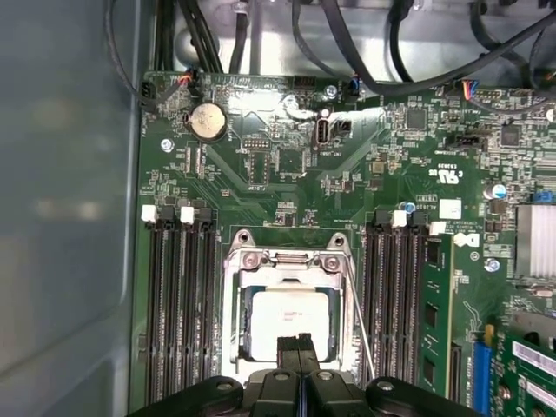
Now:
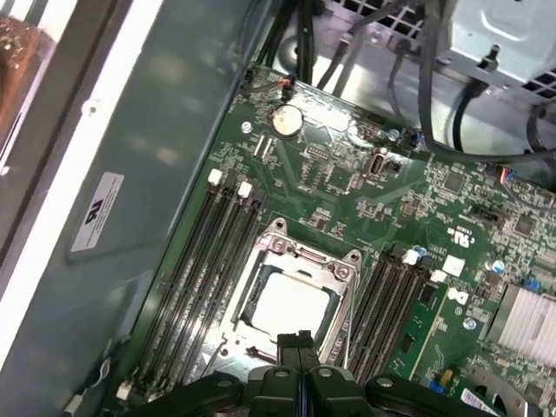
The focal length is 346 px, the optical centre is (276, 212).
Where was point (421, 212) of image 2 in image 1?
[393, 164]
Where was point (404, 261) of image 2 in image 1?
[393, 225]
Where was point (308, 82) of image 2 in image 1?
[219, 71]
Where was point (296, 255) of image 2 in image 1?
[274, 264]
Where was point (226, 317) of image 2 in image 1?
[224, 360]
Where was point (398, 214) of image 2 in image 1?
[369, 176]
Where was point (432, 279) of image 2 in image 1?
[431, 233]
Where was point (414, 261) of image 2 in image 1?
[405, 222]
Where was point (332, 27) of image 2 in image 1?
[222, 2]
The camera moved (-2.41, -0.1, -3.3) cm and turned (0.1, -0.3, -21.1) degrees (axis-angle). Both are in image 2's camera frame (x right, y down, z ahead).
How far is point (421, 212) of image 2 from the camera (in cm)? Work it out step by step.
Same point in image 1: (393, 164)
Lens distortion: small
Without the rotation = (393, 164) rotated by (-0.1, 0.3, 21.1) degrees = (404, 210)
Disparity in x = 404 − 421 = -17 px
Pixels from centre = 404 − 276 = 128 px
Depth = (focal length × move right − pixels from centre × move ahead) ÷ disparity = (346 × (-2.41) − 128 × (-3.3)) ÷ (-17) = (-833.86 − (-422.4)) ÷ (-17) = -411.46 ÷ (-17) = 24.2 cm
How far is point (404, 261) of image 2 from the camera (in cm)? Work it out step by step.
Same point in image 1: (393, 225)
Lens distortion: small
Without the rotation = (393, 225) rotated by (-0.1, 0.3, 21.1) degrees = (382, 267)
Disparity in x = 382 − 404 = -22 px
Pixels from centre = 382 − 276 = 106 px
Depth = (focal length × move right − pixels from centre × move ahead) ÷ disparity = (346 × (-2.41) − 106 × (-3.3)) ÷ (-22) = (-833.86 − (-349.8)) ÷ (-22) = -484.06 ÷ (-22) = 22.0 cm
